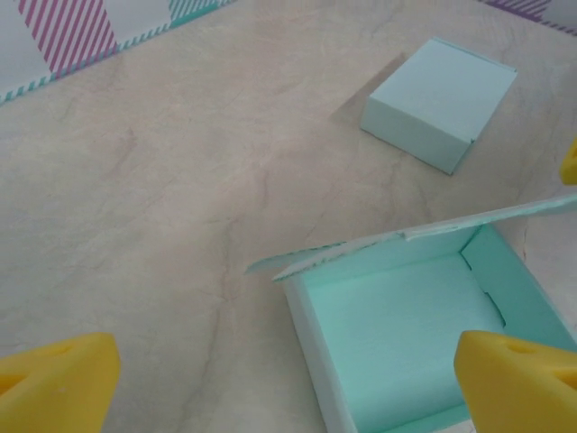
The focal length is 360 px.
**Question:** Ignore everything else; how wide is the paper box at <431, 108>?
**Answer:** I'd put it at 10.0 centimetres.

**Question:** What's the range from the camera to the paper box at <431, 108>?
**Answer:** It's about 32.5 centimetres away.

